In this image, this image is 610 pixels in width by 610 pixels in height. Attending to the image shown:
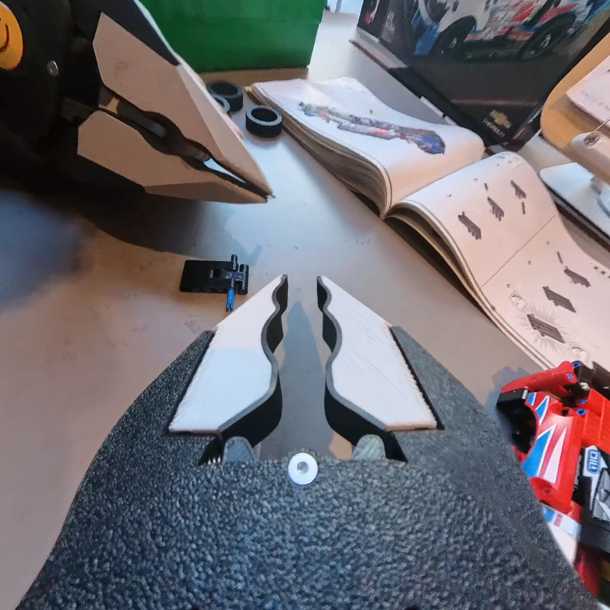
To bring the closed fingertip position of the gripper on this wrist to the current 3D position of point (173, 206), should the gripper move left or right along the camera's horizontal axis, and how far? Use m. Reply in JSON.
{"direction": "left", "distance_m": 0.114}

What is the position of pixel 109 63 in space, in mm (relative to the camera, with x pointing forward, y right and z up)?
(118, -90, 111)

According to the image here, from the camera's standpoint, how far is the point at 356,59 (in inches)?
18.82

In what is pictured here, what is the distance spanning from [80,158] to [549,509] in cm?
28.9

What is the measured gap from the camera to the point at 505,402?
0.178m

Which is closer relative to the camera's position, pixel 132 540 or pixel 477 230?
pixel 132 540

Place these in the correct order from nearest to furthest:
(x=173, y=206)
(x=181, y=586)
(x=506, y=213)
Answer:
(x=181, y=586)
(x=173, y=206)
(x=506, y=213)

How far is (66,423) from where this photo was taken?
13.5cm

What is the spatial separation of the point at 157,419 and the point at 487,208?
0.312 m

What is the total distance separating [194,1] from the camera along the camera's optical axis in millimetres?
283

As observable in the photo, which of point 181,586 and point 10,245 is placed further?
point 10,245

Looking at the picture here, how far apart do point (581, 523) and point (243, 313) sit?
0.565ft

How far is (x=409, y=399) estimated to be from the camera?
7.0 centimetres

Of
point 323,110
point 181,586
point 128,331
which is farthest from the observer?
point 323,110

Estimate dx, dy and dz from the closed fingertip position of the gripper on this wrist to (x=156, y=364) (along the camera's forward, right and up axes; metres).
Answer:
(0.005, -0.091, -0.051)

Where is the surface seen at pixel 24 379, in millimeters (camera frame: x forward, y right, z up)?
(141, -154, -41)

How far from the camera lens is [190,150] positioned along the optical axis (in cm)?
17.0

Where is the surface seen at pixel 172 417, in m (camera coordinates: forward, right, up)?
(0.065, -0.034, -0.028)

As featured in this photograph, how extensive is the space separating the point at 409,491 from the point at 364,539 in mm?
12

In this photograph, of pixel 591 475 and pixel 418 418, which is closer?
pixel 418 418

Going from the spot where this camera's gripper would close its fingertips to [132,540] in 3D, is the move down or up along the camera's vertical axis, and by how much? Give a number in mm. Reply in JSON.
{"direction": "down", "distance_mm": 53}

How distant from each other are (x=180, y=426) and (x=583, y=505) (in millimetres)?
176

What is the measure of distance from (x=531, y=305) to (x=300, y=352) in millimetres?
228

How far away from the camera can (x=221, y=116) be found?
12.1 centimetres

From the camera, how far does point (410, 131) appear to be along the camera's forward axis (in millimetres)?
312

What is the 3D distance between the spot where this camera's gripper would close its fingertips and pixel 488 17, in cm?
55.0

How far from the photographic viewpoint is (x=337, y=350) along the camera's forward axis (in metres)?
0.090
